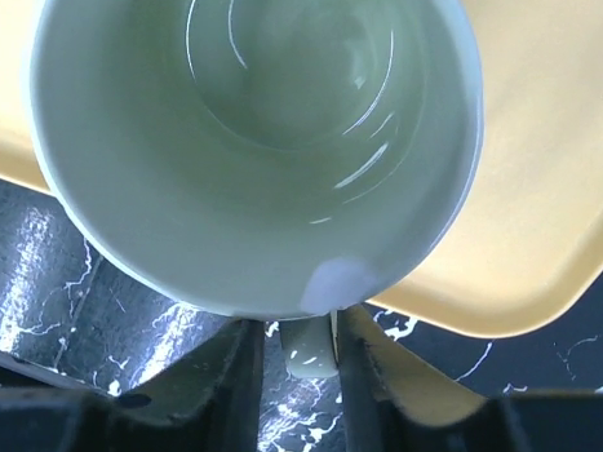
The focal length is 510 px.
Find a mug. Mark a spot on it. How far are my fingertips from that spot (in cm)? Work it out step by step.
Where the fingertips would meet: pixel (299, 305), depth ≈ 14.9 cm
Mug: pixel (264, 118), depth ≈ 17.3 cm
Ahead = object depth - fingertip depth = 17.3 - 14.9 = 2.4 cm
Right of the fingertips ≈ -1.3 cm
Down from the fingertips ≈ -6.1 cm
Total distance = √(ahead² + right² + down²) = √(2.4² + (-1.3)² + (-6.1)²) = 6.7 cm
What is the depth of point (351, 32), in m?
0.158
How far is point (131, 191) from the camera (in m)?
0.127
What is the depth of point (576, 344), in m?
0.237
